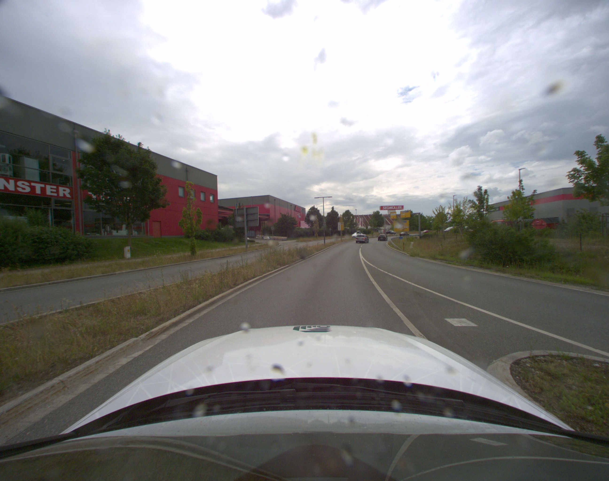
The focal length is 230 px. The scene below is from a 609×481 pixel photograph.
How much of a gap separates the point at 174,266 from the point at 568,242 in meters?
25.6

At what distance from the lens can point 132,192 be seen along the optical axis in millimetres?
19462

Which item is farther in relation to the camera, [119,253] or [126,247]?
[126,247]

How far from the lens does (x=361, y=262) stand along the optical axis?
1495 cm

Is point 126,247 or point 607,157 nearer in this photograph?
point 607,157

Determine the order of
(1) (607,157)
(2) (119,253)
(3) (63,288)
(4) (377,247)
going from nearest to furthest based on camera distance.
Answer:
(3) (63,288)
(1) (607,157)
(2) (119,253)
(4) (377,247)

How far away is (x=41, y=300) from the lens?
631 cm

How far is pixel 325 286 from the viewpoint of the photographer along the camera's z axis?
24.7 feet

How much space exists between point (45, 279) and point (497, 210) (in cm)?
3848

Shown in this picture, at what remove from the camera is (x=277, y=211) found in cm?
6697

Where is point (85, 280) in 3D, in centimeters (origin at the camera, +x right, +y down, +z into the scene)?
(-911, 167, 929)

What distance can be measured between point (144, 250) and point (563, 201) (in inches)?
2448

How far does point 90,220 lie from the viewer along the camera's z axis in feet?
101

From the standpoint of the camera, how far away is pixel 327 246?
31.2 metres

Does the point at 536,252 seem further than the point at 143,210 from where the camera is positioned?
No

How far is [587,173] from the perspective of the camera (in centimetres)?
1418

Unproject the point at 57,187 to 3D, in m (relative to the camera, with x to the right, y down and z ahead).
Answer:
(-22.24, -4.51, 20.20)

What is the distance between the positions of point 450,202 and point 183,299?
2956 cm

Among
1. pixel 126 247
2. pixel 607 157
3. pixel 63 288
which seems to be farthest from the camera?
pixel 126 247

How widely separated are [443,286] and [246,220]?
77.0 ft

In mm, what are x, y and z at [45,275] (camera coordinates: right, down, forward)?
(-11838, 1600, 10258)

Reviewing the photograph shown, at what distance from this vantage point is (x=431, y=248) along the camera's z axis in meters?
25.2

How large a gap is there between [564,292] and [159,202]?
26537 mm
